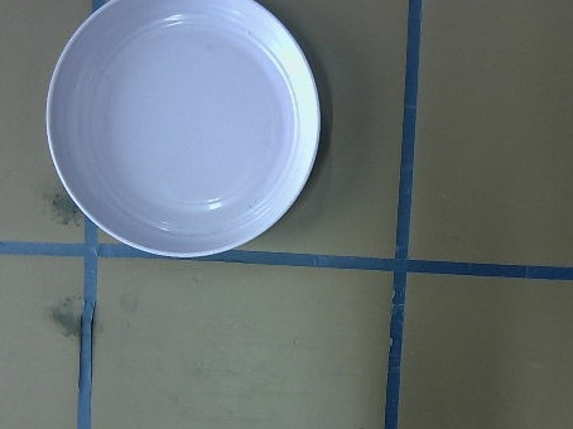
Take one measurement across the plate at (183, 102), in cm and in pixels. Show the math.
Real span ~ 19.8 cm
Edge pixels: (47, 118), (318, 118)
Apparent span = 318 - 47 = 271 px
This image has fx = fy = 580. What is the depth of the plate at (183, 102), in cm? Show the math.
Depth = focal length * real span / apparent span = 580 * 19.8 / 271 = 42.4 cm
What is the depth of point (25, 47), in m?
0.445
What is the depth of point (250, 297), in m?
0.453
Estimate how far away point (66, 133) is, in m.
0.431
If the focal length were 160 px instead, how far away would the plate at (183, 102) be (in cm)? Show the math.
Depth = focal length * real span / apparent span = 160 * 19.8 / 271 = 11.7 cm
